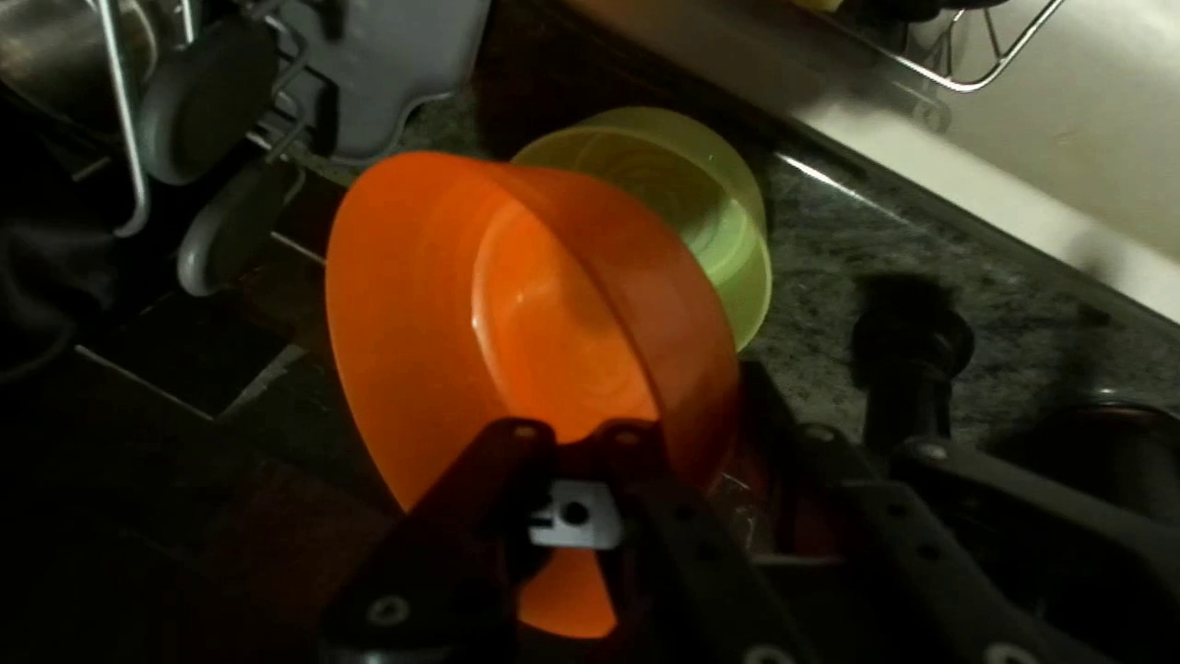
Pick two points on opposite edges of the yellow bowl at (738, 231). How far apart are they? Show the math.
Physical size ≈ 8.9 cm
Edge pixels: (584, 121), (772, 279)
Size in the image = √((772 - 584)² + (279 - 121)²) = 246 px
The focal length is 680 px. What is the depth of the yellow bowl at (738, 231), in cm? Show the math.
Depth = focal length × physical size / size in the image = 680 × 8.9 / 246 = 24.6 cm
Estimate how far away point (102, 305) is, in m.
0.27
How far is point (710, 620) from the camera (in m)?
0.07
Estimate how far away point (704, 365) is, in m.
0.14
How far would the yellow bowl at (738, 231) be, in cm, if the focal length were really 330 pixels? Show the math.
Depth = focal length × physical size / size in the image = 330 × 8.9 / 246 = 11.9 cm
